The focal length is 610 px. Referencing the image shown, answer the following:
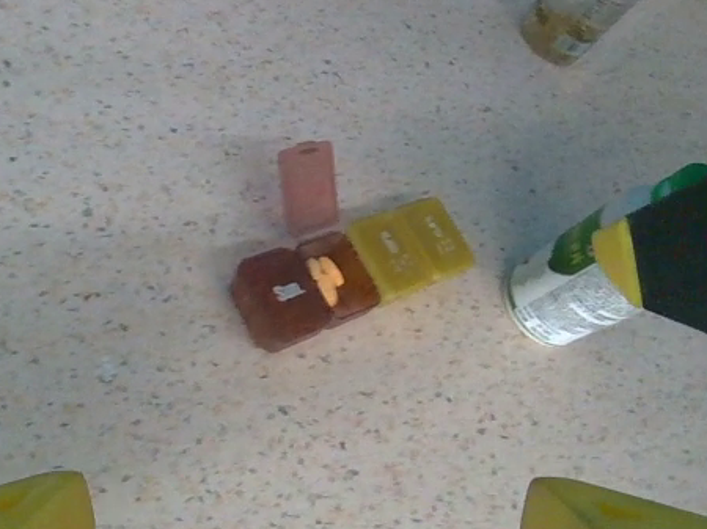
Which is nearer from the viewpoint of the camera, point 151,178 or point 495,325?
point 151,178

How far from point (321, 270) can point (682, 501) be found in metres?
0.223

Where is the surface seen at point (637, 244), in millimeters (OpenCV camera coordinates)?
(102, -7, 230)

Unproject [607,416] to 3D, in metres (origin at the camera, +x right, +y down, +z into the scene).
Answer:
(0.130, 0.079, 0.324)

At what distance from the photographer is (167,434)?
22.6 cm

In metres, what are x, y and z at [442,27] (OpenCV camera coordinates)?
(0.058, -0.158, 0.419)

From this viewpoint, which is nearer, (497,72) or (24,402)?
(24,402)

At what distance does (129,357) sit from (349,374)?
0.312 feet

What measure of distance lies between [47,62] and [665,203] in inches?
10.52

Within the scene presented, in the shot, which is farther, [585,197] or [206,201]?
[585,197]

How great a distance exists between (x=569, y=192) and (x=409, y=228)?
15.2 cm

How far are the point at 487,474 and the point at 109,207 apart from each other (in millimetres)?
206

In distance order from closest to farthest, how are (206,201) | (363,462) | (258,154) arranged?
(363,462) → (206,201) → (258,154)

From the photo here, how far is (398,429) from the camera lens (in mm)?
270

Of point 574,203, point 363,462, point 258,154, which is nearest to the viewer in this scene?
point 363,462

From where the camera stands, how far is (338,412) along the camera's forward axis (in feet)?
0.856

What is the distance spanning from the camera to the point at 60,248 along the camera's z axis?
241 mm

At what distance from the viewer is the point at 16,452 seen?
201 mm

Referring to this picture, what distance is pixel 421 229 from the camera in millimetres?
295

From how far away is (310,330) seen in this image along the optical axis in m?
0.249

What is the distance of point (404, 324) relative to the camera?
297mm

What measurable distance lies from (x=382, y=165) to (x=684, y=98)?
30.9cm

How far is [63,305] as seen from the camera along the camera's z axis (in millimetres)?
231
